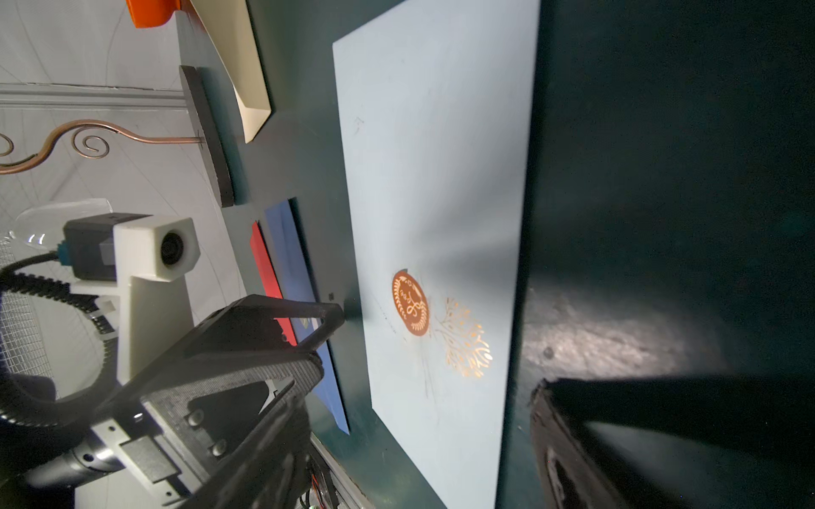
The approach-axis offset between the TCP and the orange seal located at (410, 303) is 54mm.
